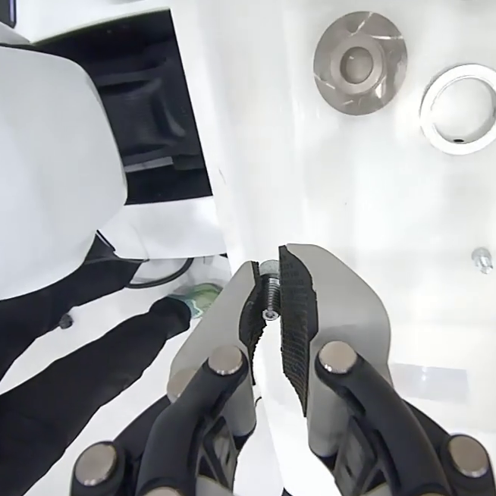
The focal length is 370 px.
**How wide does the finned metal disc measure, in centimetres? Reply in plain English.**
Just about 5.5 centimetres.

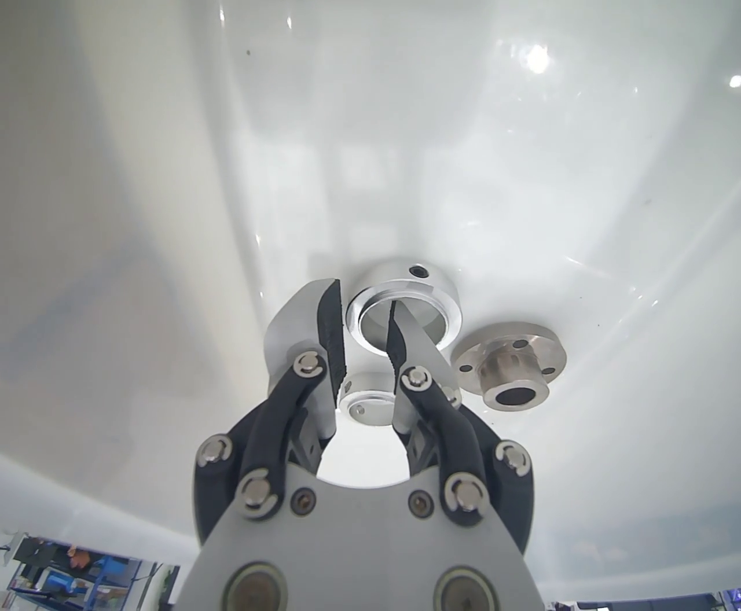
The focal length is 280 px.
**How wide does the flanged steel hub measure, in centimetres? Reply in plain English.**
Just about 4.4 centimetres.

